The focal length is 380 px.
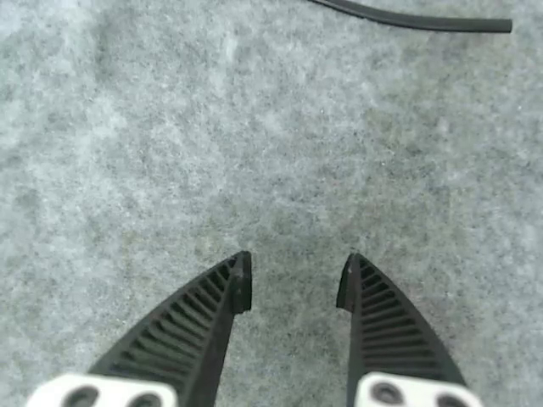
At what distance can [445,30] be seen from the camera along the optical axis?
143mm

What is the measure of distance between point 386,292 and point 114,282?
9.1 cm

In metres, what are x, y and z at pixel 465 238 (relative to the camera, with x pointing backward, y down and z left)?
(-0.136, 0.014, -0.070)

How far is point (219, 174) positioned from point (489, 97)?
0.335 feet

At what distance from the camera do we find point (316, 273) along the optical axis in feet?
0.446

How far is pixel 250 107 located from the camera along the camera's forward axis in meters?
0.142

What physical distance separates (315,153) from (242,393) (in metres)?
0.087

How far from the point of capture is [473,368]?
0.132 meters

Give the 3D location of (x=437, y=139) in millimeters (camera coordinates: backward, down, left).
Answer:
(-140, -21, -62)

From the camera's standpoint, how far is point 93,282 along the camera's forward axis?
0.444 ft

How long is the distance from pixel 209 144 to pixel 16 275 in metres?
0.082

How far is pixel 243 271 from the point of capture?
0.114 metres

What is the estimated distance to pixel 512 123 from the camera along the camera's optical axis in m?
0.139

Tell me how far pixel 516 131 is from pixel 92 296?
6.34 inches

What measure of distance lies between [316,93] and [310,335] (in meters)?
0.087

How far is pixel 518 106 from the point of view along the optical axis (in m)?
0.140

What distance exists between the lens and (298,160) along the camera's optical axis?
0.140 m

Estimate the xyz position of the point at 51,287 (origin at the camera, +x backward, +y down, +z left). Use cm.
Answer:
(-13.5, 3.1, 7.5)
